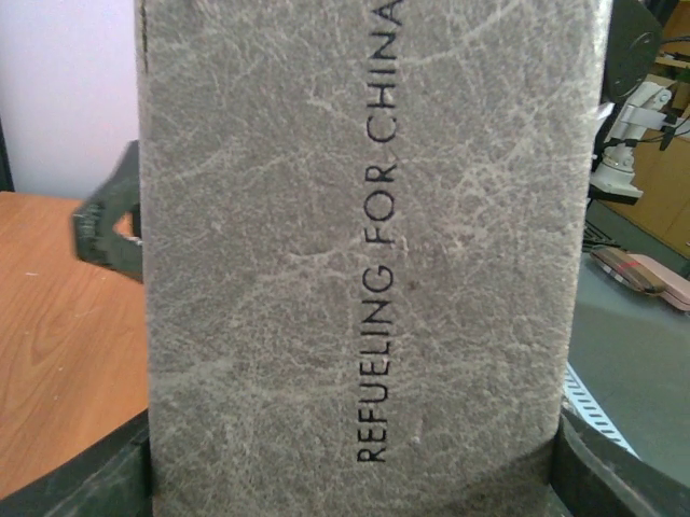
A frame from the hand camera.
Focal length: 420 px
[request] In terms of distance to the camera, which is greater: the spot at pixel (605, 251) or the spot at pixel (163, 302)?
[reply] It would be the spot at pixel (605, 251).
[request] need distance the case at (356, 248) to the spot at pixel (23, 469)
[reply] About 0.410 m, straight-line.
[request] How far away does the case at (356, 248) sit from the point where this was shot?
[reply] Roughly 0.060 m from the viewpoint.
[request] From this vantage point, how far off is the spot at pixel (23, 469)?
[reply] Depth: 0.333 m.
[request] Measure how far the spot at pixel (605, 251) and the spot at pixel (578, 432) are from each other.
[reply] Straight line: 0.959 m.
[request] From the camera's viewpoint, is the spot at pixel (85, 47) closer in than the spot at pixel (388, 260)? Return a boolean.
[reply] False
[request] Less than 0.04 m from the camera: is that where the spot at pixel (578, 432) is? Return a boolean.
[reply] False
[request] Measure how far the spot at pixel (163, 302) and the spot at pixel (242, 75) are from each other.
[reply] The distance is about 0.033 m.
